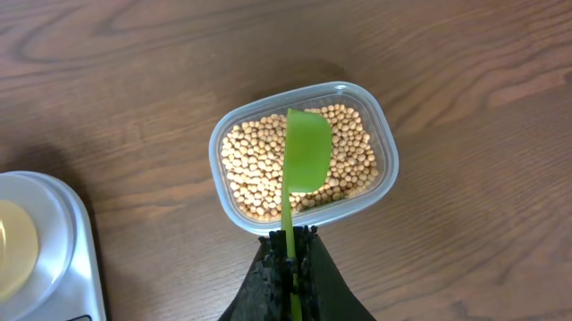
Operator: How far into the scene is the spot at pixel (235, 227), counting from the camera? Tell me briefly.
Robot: Roughly 0.314 m from the viewpoint.
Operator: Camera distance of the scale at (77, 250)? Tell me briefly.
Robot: That's 0.286 m.
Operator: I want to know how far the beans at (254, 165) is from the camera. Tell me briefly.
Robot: 0.264 m, roughly.
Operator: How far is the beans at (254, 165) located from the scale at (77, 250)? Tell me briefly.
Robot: My estimate is 0.200 m.
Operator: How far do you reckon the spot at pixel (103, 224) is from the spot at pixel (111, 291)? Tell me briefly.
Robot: About 0.071 m, straight-line.
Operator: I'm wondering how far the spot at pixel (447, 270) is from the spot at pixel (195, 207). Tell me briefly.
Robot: It comes to 0.278 m.
